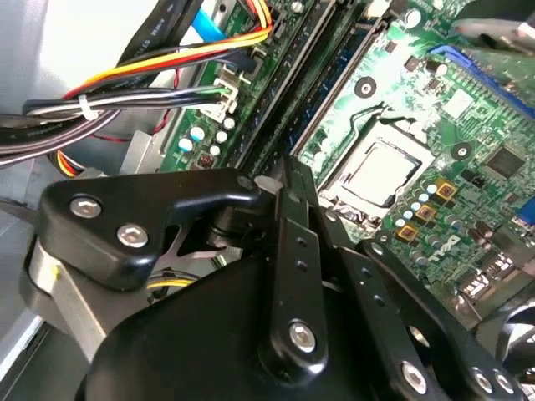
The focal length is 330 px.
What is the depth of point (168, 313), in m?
0.065
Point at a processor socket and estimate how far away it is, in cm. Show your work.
Location: (383, 163)
Endpoints: (352, 206), (406, 133)
Span in the image = √((406 − 352)² + (206 − 133)²) = 91 px
Actual span ≈ 5.4 cm
Distance from the camera = focal length × actual span / span in the image = 330 × 5.4 / 91 = 19.6 cm
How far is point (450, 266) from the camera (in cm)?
24.6
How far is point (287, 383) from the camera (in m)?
0.062
